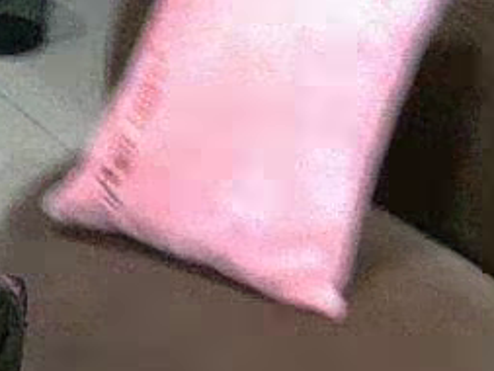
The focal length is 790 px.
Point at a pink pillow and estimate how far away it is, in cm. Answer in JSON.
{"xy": [264, 98], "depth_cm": 65.3}
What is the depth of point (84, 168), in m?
0.688
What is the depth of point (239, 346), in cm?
63.1
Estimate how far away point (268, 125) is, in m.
0.652
